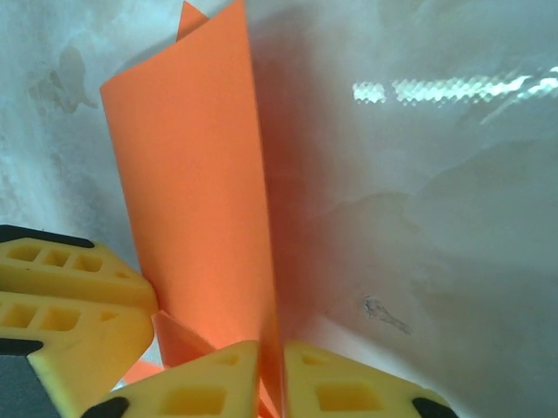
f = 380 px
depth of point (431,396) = 6.4 centimeters.
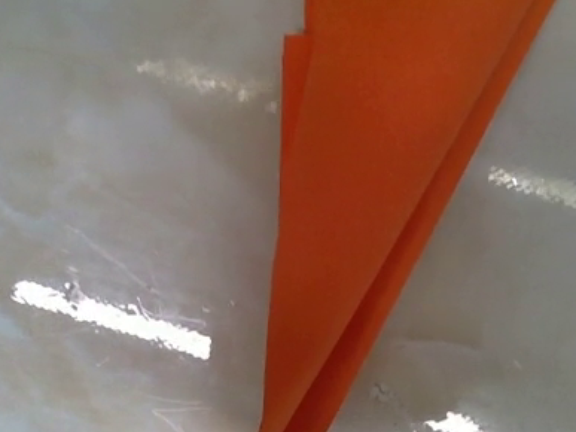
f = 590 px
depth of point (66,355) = 11.9 centimeters.
